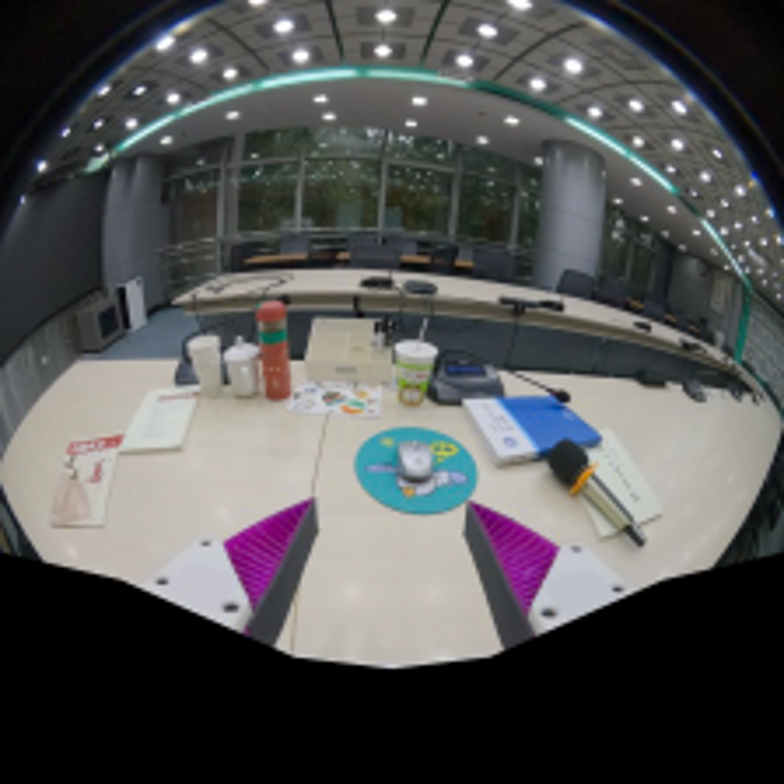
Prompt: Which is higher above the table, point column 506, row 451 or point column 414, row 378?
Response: point column 414, row 378

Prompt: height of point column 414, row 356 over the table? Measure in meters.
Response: 0.133 meters

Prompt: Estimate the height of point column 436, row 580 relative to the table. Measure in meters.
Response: 0.000 meters

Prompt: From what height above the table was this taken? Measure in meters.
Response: 0.388 meters

